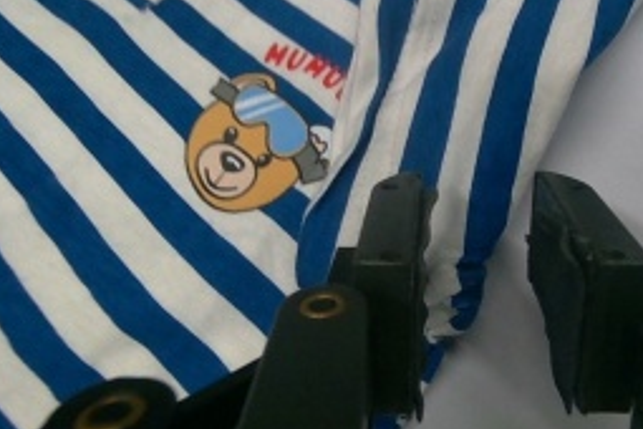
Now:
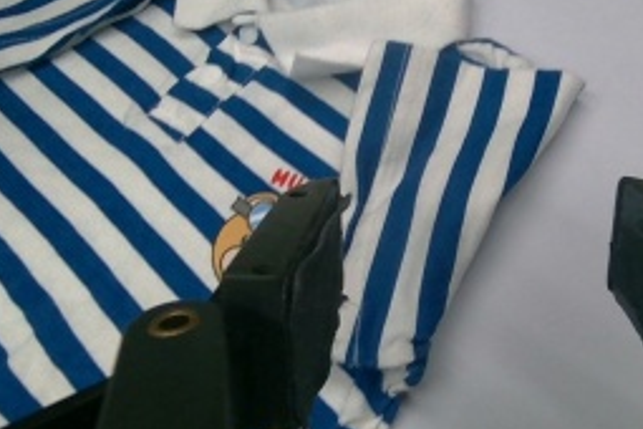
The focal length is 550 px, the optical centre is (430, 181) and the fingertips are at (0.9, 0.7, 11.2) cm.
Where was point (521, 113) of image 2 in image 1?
out of view
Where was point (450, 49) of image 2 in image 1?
out of view
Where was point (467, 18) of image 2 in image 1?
out of view
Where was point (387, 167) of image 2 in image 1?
[419, 33]
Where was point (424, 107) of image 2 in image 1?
out of view
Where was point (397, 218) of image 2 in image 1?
[435, 99]
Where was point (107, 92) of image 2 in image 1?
out of view
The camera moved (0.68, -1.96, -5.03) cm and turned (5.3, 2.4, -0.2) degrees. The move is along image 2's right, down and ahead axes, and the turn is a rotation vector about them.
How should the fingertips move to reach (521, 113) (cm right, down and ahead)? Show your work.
Match in image 1: out of view, so can't triangulate
Depth: about 19.8 cm
Right of the camera = (x - centre x) * depth / focal length = (521 - 430) * 19.8 / 550 = 3.3 cm
Down from the camera = (y - centre y) * depth / focal length = (113 - 181) * 19.8 / 550 = -2.4 cm
From the fingertips = (right, down, depth) - fingertips = (3.3, -2.4, 19.8) - (0.9, 0.7, 11.2) = (2.4, -3.1, 8.6) cm
Between the fingers? no
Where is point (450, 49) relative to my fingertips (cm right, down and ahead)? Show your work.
Match in image 1: out of view, so can't triangulate
Depth: about 21.2 cm
Right of the camera = (x - centre x) * depth / focal length = (450 - 430) * 21.2 / 550 = 0.8 cm
Down from the camera = (y - centre y) * depth / focal length = (49 - 181) * 21.2 / 550 = -5.1 cm
From the fingertips = (right, down, depth) - fingertips = (0.8, -5.1, 21.2) - (0.9, 0.7, 11.2) = (-0.1, -5.8, 10.0) cm
Between the fingers? no
